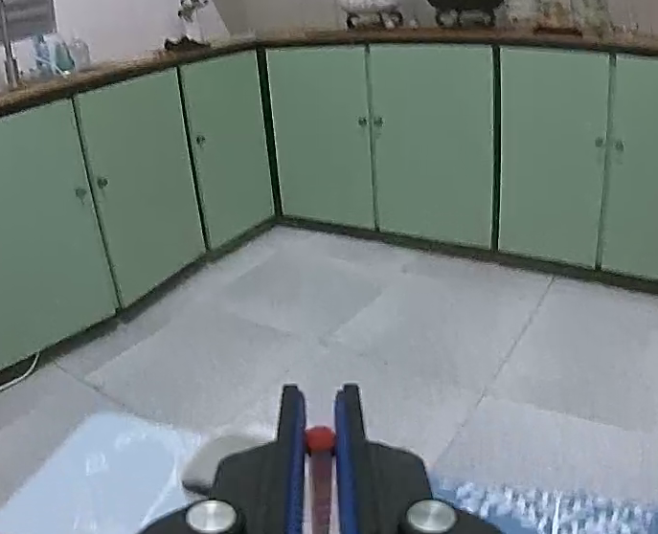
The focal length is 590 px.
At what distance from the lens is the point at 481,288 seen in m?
1.863

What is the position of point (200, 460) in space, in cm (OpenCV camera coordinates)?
(-8.8, 13.4, 38.3)

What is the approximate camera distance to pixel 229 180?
7.126 ft

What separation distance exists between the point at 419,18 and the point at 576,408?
1725 mm

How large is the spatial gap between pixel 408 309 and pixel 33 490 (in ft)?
4.580

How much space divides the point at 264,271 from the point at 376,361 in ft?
2.276

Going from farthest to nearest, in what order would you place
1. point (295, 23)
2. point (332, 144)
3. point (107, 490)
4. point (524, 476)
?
point (295, 23) → point (332, 144) → point (524, 476) → point (107, 490)

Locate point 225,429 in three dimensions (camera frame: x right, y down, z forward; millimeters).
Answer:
(-246, 388, 1352)

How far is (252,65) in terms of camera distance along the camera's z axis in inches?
85.30

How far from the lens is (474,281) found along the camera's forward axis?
6.269ft

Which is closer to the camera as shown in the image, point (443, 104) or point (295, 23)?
point (443, 104)

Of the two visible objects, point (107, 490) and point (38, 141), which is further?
point (38, 141)

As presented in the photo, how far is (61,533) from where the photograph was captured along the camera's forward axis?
45.6 cm

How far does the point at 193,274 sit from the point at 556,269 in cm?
129.4

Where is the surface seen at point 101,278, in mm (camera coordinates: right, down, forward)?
(-705, 38, 1726)

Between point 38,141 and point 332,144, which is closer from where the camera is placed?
point 38,141

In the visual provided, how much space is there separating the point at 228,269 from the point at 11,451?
3.521ft

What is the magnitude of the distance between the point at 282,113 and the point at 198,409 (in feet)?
4.172

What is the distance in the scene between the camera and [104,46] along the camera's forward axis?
85.10 inches

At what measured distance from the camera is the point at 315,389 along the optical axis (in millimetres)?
1466

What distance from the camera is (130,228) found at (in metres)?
1.797

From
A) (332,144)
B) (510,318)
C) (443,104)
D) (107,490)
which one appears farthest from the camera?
(332,144)

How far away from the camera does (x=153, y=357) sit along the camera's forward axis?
5.386 ft
